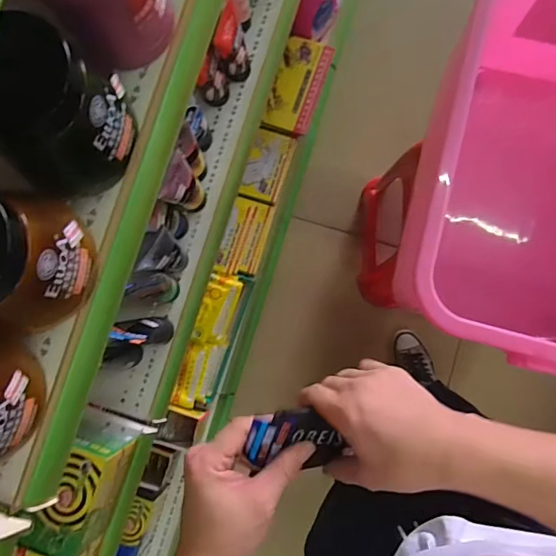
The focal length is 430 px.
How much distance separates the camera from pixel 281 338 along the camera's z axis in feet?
3.82

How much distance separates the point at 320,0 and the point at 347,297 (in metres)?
0.71

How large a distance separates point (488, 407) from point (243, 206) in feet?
3.11

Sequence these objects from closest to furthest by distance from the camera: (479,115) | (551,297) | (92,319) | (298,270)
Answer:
(92,319), (551,297), (479,115), (298,270)

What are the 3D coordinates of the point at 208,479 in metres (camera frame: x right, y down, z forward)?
(-0.050, 0.145, 0.310)

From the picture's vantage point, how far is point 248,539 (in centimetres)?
30.8

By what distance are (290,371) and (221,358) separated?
225 millimetres

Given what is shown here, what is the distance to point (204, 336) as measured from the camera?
97.7 centimetres

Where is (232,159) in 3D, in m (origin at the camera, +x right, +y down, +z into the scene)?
(-0.075, -0.199, 0.721)

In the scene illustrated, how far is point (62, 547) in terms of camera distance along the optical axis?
21.65 inches

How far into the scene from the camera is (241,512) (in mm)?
309

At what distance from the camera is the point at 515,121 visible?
0.89 m

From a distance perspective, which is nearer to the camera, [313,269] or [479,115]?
[479,115]

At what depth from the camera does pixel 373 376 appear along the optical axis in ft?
1.07

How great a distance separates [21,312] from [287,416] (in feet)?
0.73

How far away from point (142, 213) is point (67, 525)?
42.0 centimetres

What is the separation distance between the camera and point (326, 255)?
1164 millimetres

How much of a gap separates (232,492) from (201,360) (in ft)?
2.26

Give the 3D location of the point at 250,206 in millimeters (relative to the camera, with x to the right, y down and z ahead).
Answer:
(-66, -172, 1024)

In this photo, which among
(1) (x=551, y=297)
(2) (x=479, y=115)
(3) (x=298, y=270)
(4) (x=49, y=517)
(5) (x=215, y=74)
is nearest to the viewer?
(4) (x=49, y=517)

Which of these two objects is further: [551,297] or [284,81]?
[284,81]

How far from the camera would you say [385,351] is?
1.14 metres

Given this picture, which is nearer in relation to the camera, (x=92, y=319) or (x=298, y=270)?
(x=92, y=319)
